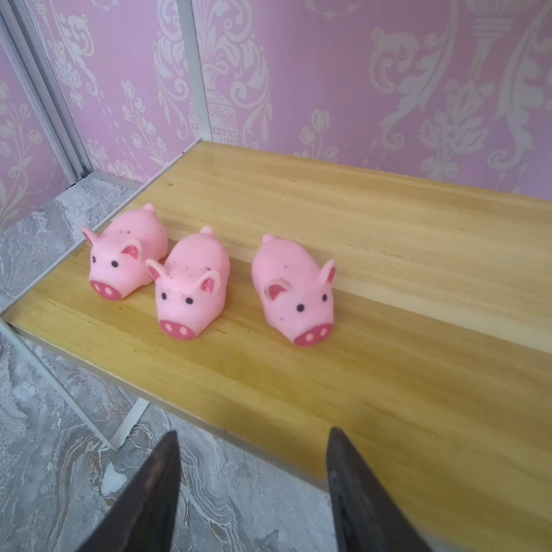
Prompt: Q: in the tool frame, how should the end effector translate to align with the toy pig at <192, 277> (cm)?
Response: The lateral and vertical move bringing the gripper in line with the toy pig at <192, 277> is 2.5cm left and 2.8cm up.

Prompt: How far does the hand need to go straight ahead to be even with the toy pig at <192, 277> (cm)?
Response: Only counting the approach direction, the toy pig at <192, 277> is forward of the fingertip plane by 5.2cm.

